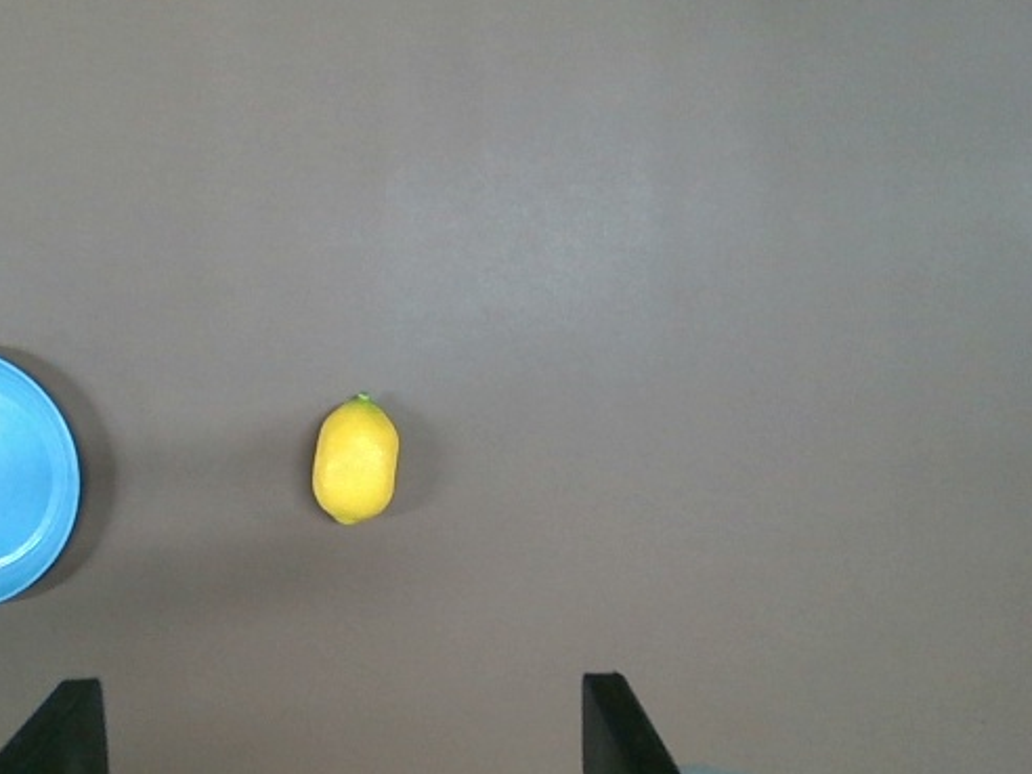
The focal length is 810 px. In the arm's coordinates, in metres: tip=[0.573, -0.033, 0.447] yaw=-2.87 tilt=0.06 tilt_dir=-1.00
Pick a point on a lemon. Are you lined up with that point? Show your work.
Lemon: pixel (359, 439)
Going straight down, the gripper lands at: (388, 444)
Gap right in the picture ≈ -0.019 m
Gap up in the picture ≈ 0.004 m
Picture right, in the arm's axes = (cos(yaw), sin(yaw)) = (cos(-2.87), sin(-2.87)) = (-0.963, -0.268)
Picture up, in the arm's axes = (-sin(yaw), cos(yaw)) = (0.268, -0.963)
Move = gap right · picture right + gap up · picture up = -0.019 · (-0.963, -0.268) + 0.004 · (0.268, -0.963) = (0.019, 0.001) m
Goal = tip + move = (0.573, -0.033) + (0.019, 0.001) = (0.592, -0.032) m
Distance to move = √(0.019² + 0.001²) = 0.019 m
Lined up (within 0.02 m)? 0.019 < 0.02, so yes
